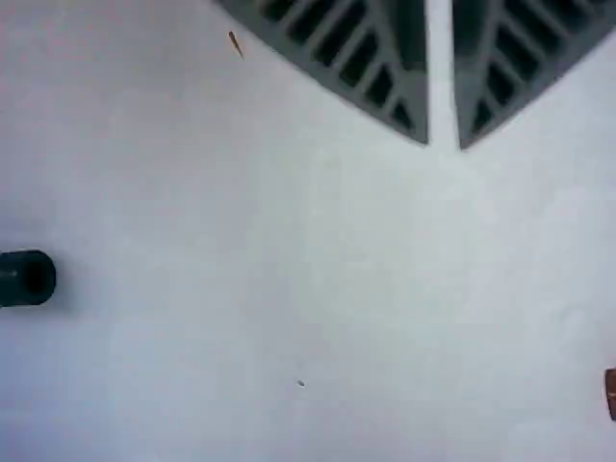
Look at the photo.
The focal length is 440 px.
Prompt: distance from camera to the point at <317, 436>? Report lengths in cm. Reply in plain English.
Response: The point at <317, 436> lies at roughly 24.0 centimeters from the camera.

